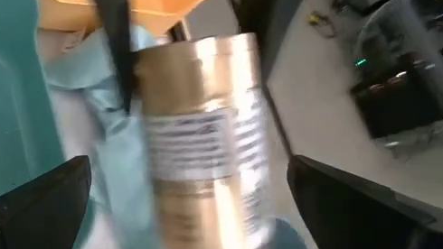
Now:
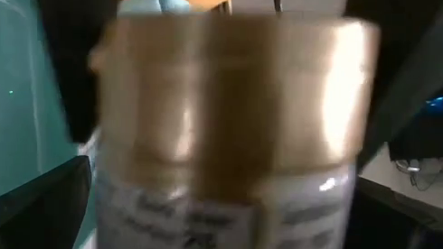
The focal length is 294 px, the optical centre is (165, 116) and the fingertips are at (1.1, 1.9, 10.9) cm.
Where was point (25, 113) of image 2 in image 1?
[15, 149]
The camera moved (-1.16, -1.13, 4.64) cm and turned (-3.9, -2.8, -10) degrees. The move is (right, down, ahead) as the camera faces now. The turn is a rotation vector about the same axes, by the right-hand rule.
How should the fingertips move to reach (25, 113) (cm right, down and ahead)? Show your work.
Same point in image 1: (15, 149)
Lens distortion: small
With the camera's turn undone = (15, 149) rotated by (3.9, 2.8, 10) degrees = (31, 104)
Disparity in y = 104 − 113 = -9 px, too small to triangulate
Depth ≈ 29.3 cm
Right of the camera = (x − centre x) × depth / focal length = (25 − 165) × 29.3 / 294 = -14.0 cm
Down from the camera = (y − centre y) × depth / focal length = (113 − 116) × 29.3 / 294 = -0.3 cm
From the fingertips = (right, down, depth) − fingertips = (-14.0, -0.3, 29.3) − (1.1, 1.9, 10.9) = (-15.1, -2.2, 18.4) cm
Would closing now pinch that exact spot? no
